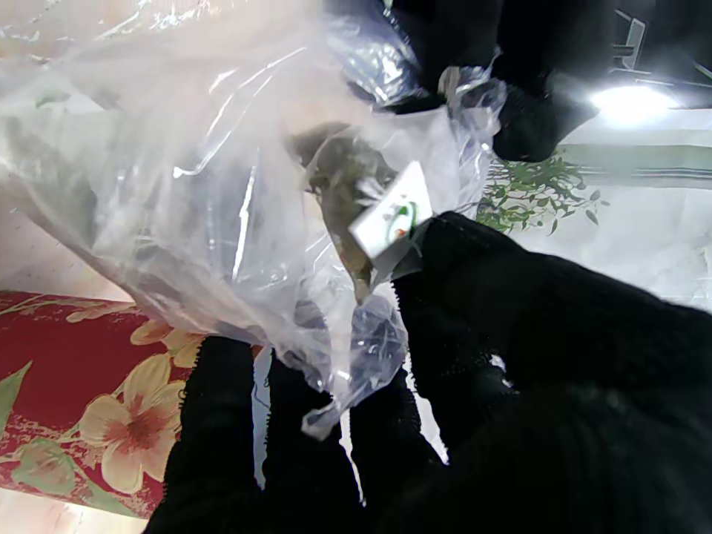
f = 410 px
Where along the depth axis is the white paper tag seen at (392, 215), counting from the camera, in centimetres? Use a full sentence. Relative to the camera, the white paper tag seen at (392, 215) sits at a depth of 10.1 centimetres.
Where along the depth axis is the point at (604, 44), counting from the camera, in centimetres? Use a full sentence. Relative to the camera, the point at (604, 44) sits at a depth of 12.9 centimetres.
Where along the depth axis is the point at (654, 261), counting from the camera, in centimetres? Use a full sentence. Relative to the camera, the point at (654, 261) sits at a depth of 56.9 centimetres.
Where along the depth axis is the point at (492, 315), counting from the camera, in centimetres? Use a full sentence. Relative to the camera, the point at (492, 315) sits at a depth of 7.5 centimetres.
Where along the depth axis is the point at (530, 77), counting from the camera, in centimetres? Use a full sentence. Relative to the camera, the point at (530, 77) sits at a depth of 13.5 centimetres.
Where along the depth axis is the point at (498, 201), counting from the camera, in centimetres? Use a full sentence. Relative to the camera, the point at (498, 201) sits at a depth of 71.1 centimetres.
